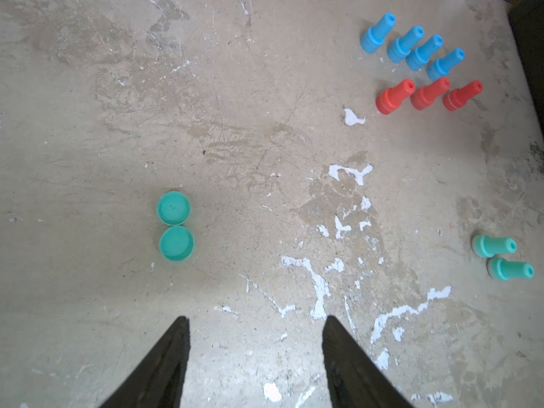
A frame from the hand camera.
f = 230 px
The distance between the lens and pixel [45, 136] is 163 mm.
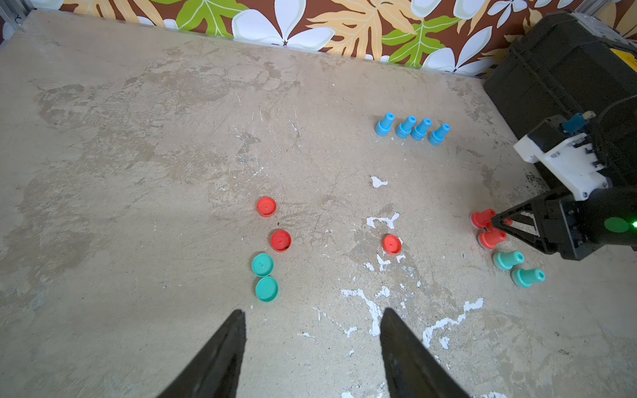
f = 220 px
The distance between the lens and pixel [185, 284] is 248 mm.
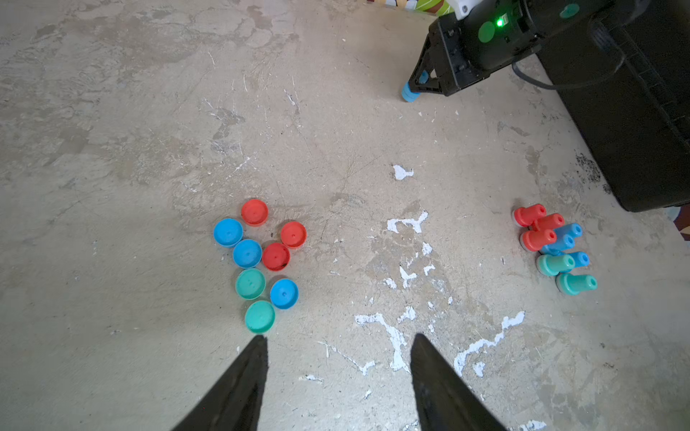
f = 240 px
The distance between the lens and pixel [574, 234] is 316 mm.
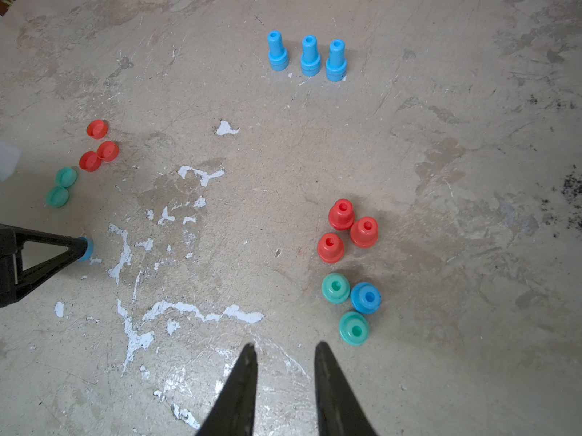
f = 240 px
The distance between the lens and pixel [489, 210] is 247 mm.
